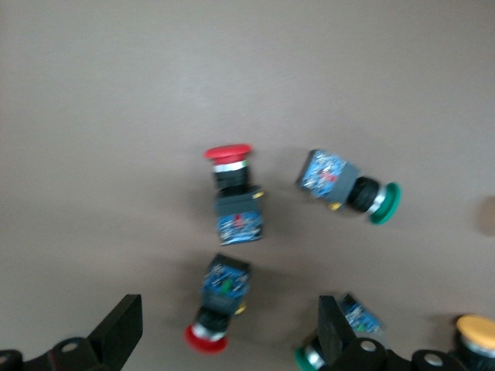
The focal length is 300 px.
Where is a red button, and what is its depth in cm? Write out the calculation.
Location: (230, 154)
Opposite edges: (206, 157), (249, 151)
Apparent size = √((249 − 206)² + (157 − 151)²) = 43 px
True size ≈ 3.6 cm
Depth = focal length × true size ÷ apparent size = 300 × 3.6 ÷ 43 = 25.1 cm
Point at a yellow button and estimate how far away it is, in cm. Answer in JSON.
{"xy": [475, 328], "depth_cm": 27.3}
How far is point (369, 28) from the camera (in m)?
0.246
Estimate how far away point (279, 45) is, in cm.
24.7
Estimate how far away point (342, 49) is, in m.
0.249
